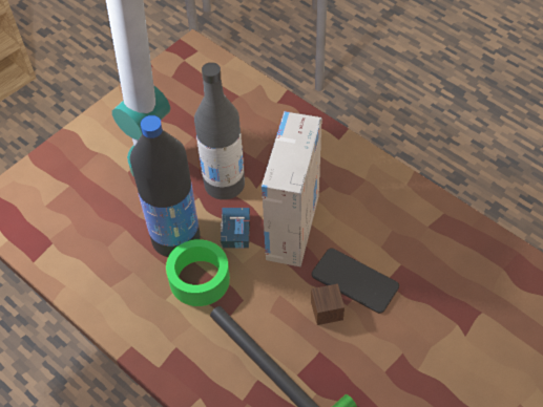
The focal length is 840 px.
What's the depth of the block @ x=327, y=304 in this frame? Use feet. approx. 4.5 ft
Is the surface at x=295, y=255 located more distant from the camera compared to the surface at x=540, y=56? no
Please compute the straight-line distance between the bottle @ x=164, y=187 and the surface at x=540, y=56. Use feet. approx. 6.1 ft
Which is nearer to the camera, would you say: the surface at x=486, y=59 or the phone @ x=356, y=280? the phone @ x=356, y=280
Checking: how far is the surface at x=228, y=330 from the phone @ x=356, y=280? Use feet. approx. 0.8 ft
Find the distance between the surface at x=366, y=342 and the camera. Use feet. approx. 4.5 ft
Estimate depth: the bottle @ x=164, y=187. Use feet. approx. 4.3 ft
Need depth of the surface at x=361, y=284 from the camera. Use feet. approx. 4.7 ft
